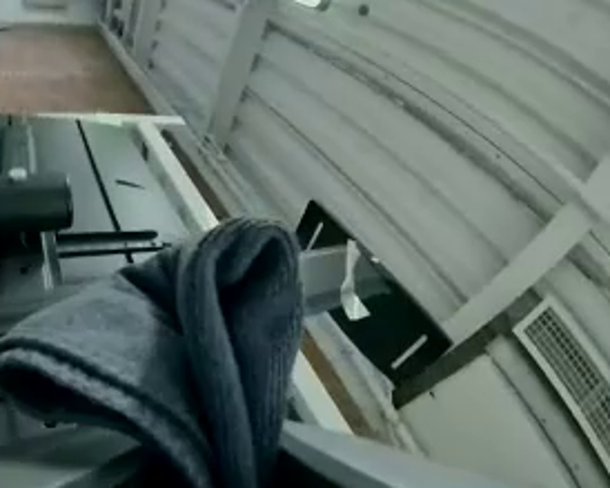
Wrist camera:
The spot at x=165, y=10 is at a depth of 303.4 centimetres.
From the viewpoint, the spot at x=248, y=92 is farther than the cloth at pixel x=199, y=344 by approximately 218.3 centimetres.
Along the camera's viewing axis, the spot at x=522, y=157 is 115.9 centimetres out.
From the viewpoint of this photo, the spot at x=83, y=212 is 38.3 centimetres away.
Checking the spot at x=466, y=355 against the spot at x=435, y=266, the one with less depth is the spot at x=466, y=355.
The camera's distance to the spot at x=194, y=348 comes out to 7.3 centimetres.
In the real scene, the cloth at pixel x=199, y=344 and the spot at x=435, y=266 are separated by 153.3 centimetres, point to point.
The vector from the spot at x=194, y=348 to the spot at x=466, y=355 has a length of 131.6 centimetres.
